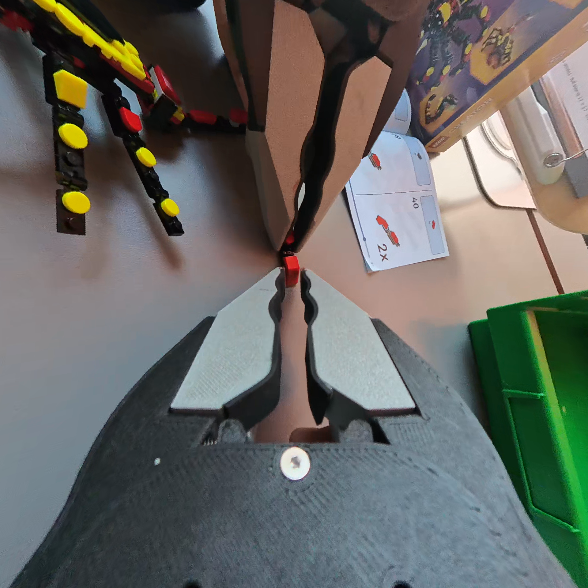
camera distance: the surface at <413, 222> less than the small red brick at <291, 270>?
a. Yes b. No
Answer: b. No
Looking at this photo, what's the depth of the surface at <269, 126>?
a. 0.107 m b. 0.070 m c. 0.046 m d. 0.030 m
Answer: a. 0.107 m
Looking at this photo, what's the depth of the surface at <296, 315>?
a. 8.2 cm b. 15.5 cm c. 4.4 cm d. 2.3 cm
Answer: b. 15.5 cm
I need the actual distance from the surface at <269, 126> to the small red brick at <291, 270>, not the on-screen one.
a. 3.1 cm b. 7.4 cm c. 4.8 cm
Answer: b. 7.4 cm
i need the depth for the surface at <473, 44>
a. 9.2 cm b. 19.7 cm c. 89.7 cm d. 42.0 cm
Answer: b. 19.7 cm
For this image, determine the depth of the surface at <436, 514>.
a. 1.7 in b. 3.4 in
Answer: a. 1.7 in
